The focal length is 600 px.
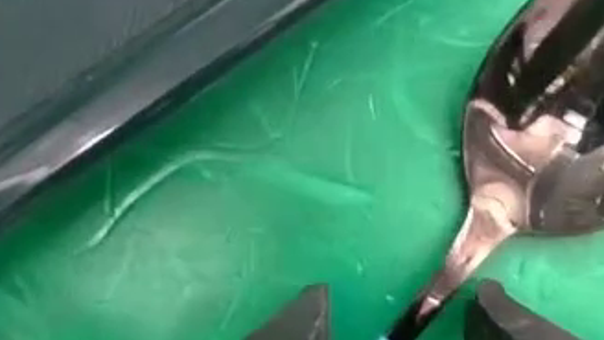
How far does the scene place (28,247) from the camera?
0.113 metres

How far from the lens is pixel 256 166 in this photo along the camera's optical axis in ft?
0.370

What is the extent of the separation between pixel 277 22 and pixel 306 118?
0.059 feet

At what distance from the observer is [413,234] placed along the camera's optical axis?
0.109m

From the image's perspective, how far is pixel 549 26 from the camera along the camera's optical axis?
0.341 ft

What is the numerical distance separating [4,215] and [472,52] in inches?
3.46

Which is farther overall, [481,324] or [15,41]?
[15,41]

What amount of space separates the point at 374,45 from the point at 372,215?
3.3 cm

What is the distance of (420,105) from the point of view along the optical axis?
11.3 cm

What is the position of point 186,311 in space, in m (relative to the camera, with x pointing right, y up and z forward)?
(-0.021, -0.026, 0.110)

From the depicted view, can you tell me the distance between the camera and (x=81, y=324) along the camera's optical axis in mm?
110

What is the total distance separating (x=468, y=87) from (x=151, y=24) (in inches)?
2.41

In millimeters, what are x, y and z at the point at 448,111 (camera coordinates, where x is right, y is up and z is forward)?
(28, 11, 113)

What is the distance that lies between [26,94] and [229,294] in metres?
0.054

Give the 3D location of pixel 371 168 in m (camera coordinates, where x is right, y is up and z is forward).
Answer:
(0.013, 0.000, 0.112)

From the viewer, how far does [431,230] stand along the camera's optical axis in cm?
10.9

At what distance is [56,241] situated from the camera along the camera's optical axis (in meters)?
0.112

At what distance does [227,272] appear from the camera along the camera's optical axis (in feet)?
0.361

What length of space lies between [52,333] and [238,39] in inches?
2.46
